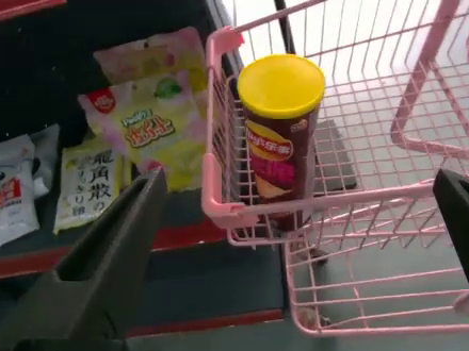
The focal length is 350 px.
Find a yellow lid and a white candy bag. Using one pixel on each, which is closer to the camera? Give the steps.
Yellow lid: at (280, 81), depth ≈ 27.1 cm
White candy bag: at (6, 219), depth ≈ 64.6 cm
Depths: 27.1 < 64.6
Answer: yellow lid
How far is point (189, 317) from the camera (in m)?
0.899
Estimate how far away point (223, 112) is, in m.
0.472
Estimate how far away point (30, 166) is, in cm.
68.4
